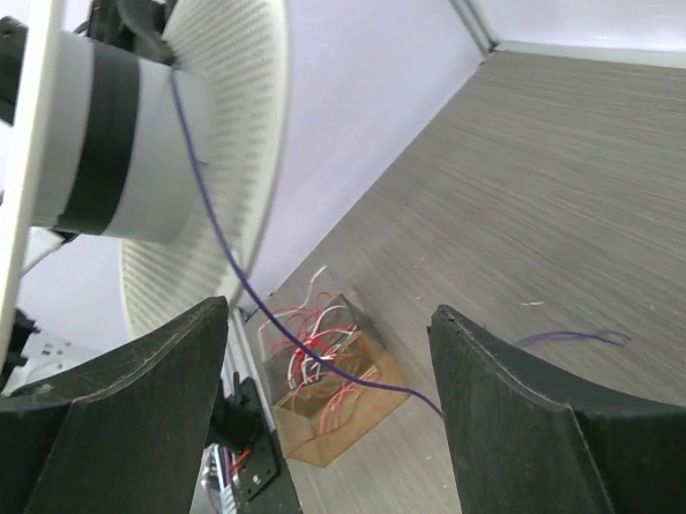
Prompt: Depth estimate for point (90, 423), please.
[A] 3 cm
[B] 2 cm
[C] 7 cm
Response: [C]

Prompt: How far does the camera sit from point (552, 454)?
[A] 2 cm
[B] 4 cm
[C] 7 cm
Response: [C]

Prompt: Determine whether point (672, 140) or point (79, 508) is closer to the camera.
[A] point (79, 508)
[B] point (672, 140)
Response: [A]

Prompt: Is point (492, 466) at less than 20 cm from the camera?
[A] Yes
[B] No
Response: [A]

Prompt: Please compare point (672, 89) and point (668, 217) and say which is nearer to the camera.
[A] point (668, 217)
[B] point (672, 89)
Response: [A]

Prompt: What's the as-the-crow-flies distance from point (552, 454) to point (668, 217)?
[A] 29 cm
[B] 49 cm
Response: [B]

